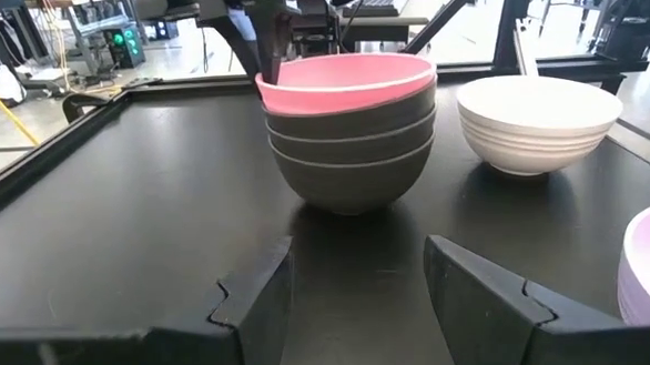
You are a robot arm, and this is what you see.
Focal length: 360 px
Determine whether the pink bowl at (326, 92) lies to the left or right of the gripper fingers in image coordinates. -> left
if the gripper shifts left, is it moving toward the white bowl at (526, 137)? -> nope
